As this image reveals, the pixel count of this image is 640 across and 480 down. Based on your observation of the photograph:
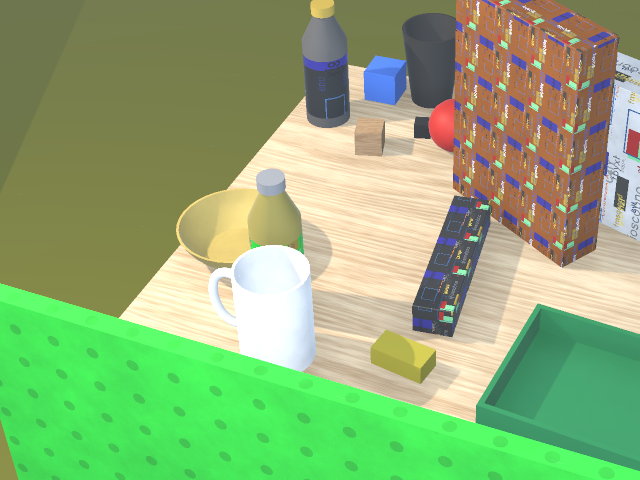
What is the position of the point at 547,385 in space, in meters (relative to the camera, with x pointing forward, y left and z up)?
(1.299, -0.232, -0.148)

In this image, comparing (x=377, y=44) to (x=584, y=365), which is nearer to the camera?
(x=584, y=365)

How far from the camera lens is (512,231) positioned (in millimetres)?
1497

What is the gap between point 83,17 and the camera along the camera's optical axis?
3711mm

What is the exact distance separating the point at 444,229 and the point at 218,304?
0.279m

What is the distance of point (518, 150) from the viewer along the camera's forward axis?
142.2cm

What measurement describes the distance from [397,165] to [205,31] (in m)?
2.101

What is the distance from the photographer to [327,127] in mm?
1687

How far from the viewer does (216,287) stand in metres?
1.339

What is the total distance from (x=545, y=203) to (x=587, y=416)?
267 millimetres

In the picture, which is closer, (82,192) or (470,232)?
(470,232)

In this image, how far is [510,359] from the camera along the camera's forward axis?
4.221 ft

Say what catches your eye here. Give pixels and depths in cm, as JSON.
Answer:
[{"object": "cup", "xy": [430, 57], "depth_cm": 165.1}, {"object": "block", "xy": [403, 356], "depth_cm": 131.4}]

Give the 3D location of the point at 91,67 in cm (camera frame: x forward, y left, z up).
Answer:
(348.9, 62.5, 47.2)

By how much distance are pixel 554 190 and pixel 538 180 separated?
26 millimetres

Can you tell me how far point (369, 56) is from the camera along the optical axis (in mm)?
3460

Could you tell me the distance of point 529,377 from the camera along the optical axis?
4.293 feet

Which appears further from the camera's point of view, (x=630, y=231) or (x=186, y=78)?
(x=186, y=78)
